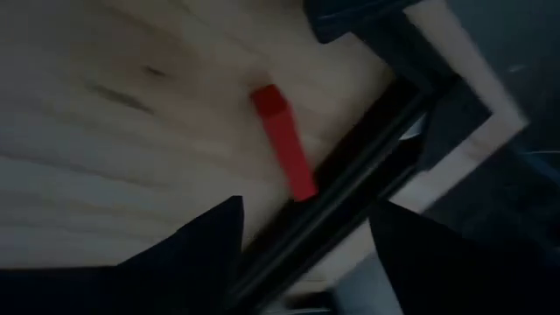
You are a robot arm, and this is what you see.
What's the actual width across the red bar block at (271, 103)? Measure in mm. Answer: 14 mm
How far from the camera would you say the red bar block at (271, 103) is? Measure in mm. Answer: 148 mm
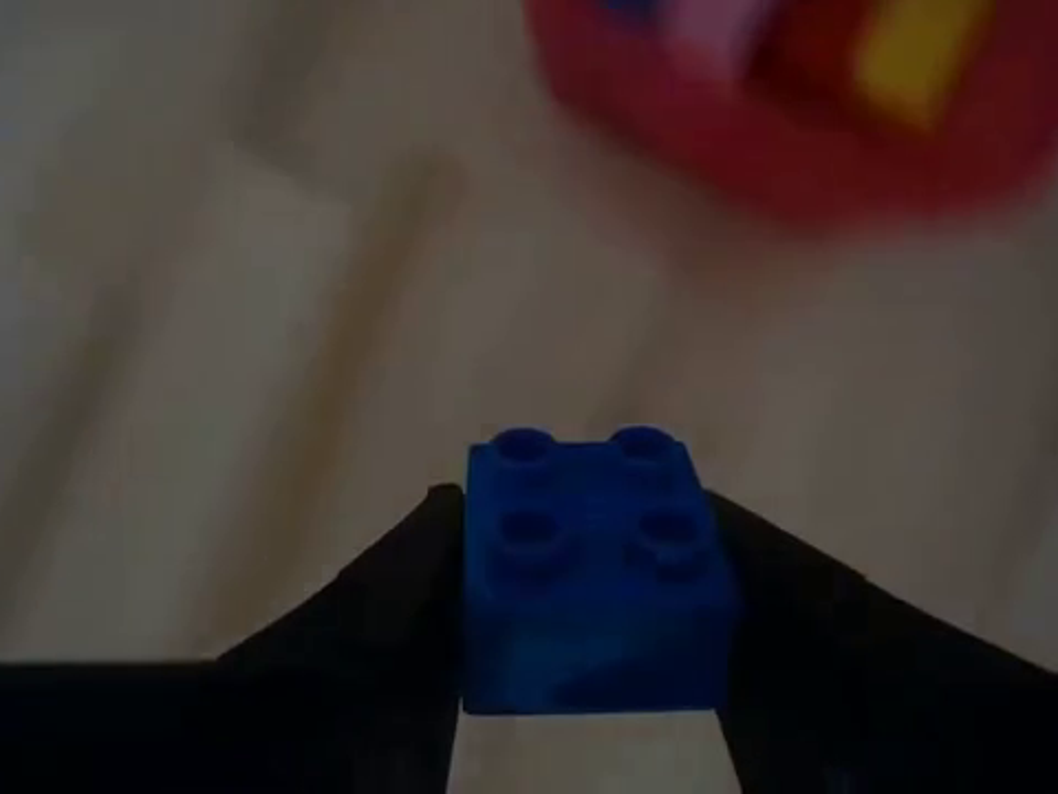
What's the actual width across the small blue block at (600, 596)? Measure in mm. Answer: 32 mm
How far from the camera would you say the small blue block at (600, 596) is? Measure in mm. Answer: 80 mm
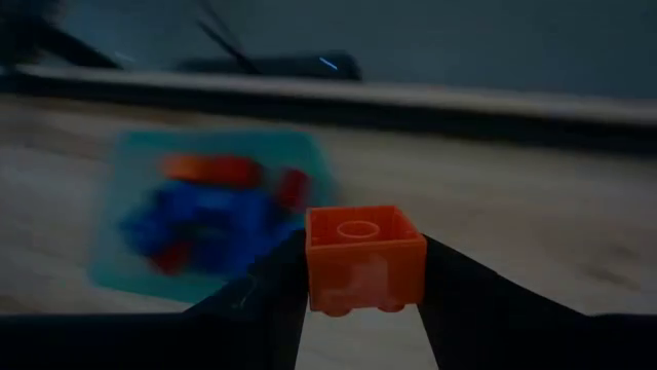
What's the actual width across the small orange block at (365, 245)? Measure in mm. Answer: 30 mm
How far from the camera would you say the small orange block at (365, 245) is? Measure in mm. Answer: 82 mm
